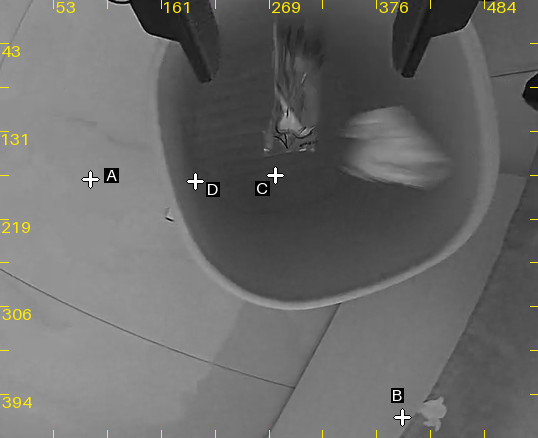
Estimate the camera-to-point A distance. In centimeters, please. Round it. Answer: 57 cm.
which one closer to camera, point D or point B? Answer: Point D.
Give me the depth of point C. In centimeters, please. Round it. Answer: 45 cm.
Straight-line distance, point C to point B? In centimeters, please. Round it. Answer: 30 cm.
